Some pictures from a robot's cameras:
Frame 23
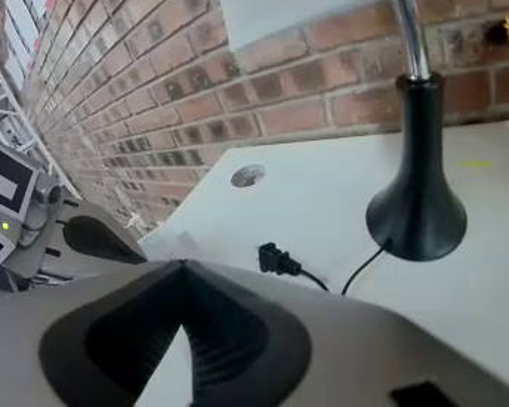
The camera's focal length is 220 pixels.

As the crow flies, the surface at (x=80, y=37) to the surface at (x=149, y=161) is 43.6 centimeters.
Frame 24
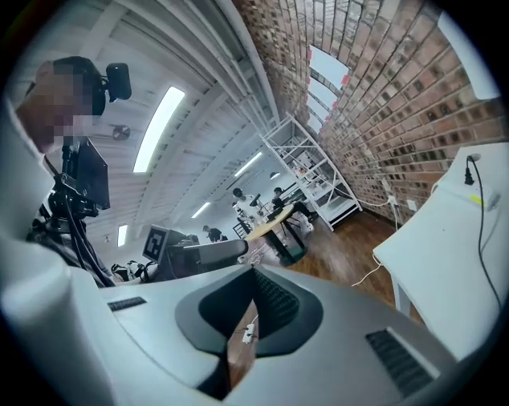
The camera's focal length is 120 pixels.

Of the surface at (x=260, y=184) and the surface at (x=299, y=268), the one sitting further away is the surface at (x=260, y=184).
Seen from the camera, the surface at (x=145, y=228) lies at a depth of 337.5 centimeters.
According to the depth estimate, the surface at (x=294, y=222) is 320.4 centimeters from the camera.
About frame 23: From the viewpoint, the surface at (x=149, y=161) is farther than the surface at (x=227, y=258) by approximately 38.0 centimeters.
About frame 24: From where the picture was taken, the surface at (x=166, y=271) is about 15.6 centimeters away.
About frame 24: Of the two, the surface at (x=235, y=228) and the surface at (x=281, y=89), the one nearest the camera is the surface at (x=281, y=89).
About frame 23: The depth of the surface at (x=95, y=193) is 118.4 centimeters.
